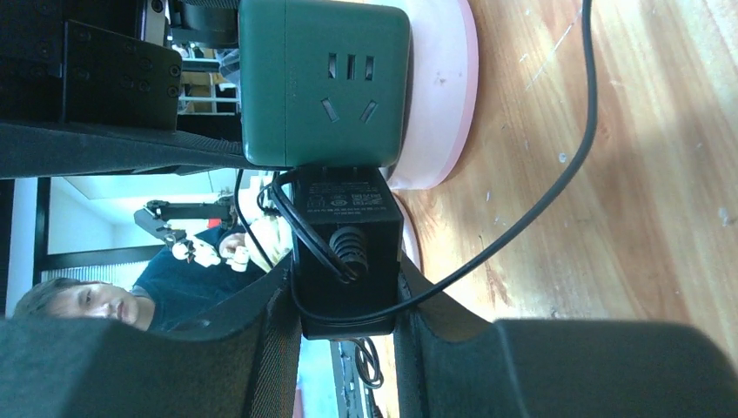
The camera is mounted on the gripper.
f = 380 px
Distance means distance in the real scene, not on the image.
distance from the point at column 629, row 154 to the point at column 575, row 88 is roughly 2.7 cm
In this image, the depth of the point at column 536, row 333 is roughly 3.4 cm.
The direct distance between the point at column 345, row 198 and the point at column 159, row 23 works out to 14.1 cm.
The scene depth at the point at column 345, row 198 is 12.0 cm.
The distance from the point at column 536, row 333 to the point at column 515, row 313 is 12.2 cm.
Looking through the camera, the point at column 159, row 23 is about 18.0 cm away.
